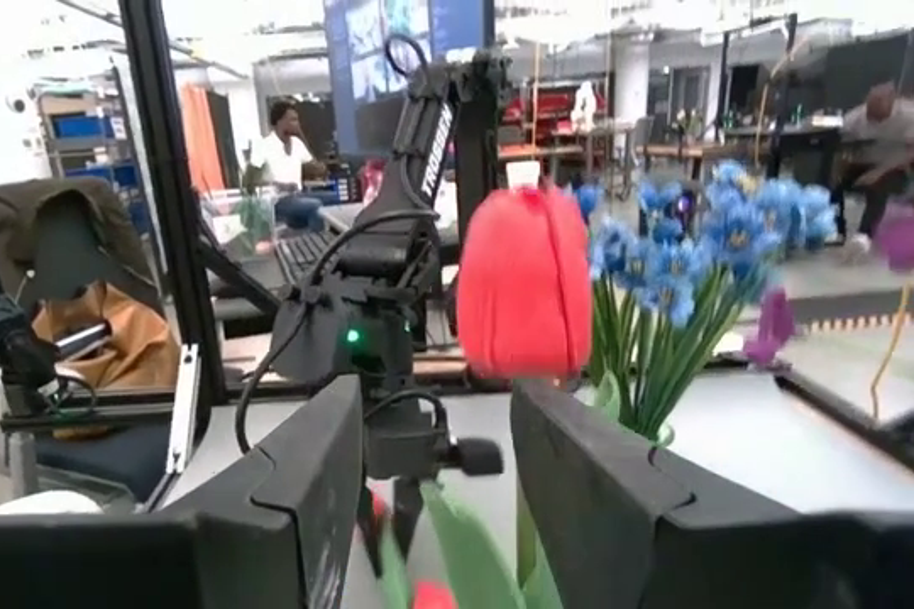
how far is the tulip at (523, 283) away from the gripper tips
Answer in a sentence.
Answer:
The gap between the jaw tips and the tulip at (523, 283) is about 3.3 cm.
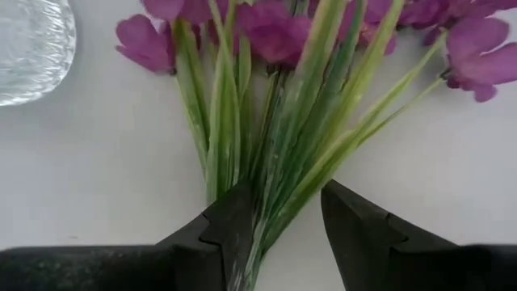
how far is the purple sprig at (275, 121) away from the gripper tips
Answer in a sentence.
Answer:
The gap between the jaw tips and the purple sprig at (275, 121) is about 3.0 cm.
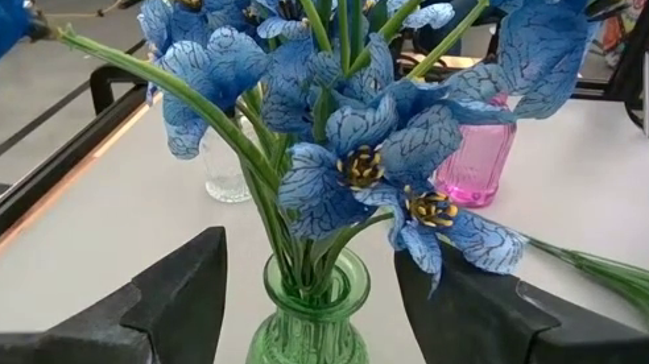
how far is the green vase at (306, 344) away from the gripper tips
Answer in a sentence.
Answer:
The gap between the jaw tips and the green vase at (306, 344) is about 11.8 cm.
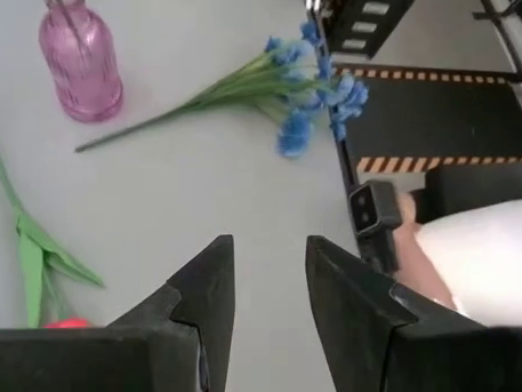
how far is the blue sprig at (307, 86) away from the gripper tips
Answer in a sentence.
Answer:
The gap between the jaw tips and the blue sprig at (307, 86) is about 31.9 cm.
